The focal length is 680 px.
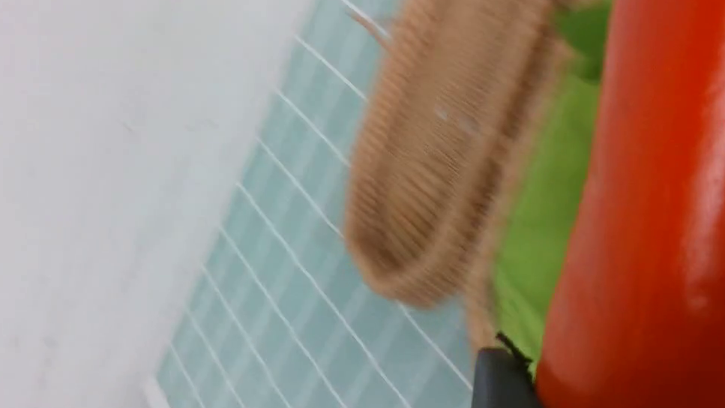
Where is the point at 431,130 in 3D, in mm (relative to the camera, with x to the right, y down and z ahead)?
(41, -44, 402)

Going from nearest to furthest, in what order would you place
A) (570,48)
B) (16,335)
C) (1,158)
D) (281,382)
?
(570,48) < (1,158) < (281,382) < (16,335)

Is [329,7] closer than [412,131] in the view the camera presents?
No

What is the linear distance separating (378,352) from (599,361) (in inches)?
16.26

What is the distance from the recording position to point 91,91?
0.523m

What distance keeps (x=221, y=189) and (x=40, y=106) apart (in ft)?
0.584

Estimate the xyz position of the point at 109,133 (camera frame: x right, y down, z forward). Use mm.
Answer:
(-203, -57, 549)

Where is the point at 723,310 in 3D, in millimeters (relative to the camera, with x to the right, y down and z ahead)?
(37, 11, 69)

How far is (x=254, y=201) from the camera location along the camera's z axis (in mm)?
612

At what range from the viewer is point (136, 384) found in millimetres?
723

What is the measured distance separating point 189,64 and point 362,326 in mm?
254

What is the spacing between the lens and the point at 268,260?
1.940ft

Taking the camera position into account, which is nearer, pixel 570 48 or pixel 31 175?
pixel 570 48

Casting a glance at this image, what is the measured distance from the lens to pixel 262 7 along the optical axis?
56.1 centimetres

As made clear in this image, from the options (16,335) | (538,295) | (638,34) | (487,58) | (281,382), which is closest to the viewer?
(638,34)

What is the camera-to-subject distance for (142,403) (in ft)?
2.444

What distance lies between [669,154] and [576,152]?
0.221 meters

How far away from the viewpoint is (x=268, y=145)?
60.3cm

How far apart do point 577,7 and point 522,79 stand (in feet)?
0.122

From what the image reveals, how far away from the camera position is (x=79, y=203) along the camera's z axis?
0.569 m

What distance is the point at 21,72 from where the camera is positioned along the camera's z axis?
487 millimetres

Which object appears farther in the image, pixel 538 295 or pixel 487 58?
pixel 487 58
